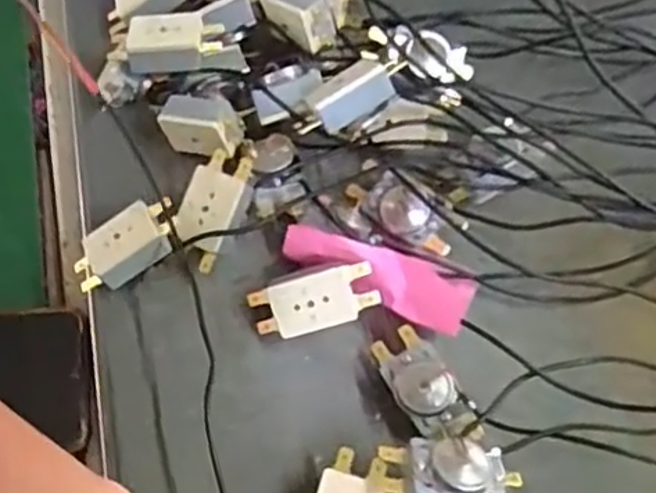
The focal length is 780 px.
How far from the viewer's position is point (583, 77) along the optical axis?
495mm

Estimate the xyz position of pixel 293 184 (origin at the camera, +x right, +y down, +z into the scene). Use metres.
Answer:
(-0.020, -0.032, 0.404)

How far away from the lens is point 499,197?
44.7 cm

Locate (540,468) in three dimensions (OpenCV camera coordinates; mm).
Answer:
(97, 107, 404)

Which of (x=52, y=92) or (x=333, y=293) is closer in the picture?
(x=333, y=293)

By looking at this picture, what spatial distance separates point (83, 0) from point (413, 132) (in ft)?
0.783

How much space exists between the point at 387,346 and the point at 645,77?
241mm

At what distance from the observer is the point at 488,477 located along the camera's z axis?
1.125 ft

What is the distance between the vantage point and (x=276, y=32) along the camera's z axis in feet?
1.468

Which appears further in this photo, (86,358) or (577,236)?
(577,236)

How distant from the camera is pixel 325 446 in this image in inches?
14.90

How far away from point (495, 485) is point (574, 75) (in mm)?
257

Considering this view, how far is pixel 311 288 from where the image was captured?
0.380m

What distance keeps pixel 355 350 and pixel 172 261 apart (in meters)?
0.103

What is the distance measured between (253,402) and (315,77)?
173 mm

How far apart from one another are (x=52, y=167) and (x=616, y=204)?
0.306 m

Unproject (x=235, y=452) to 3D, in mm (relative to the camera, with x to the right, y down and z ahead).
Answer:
(-45, 99, 370)

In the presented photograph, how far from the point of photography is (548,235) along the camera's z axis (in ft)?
1.467

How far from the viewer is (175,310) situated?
0.395 metres

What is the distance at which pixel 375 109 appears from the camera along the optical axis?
1.310 ft
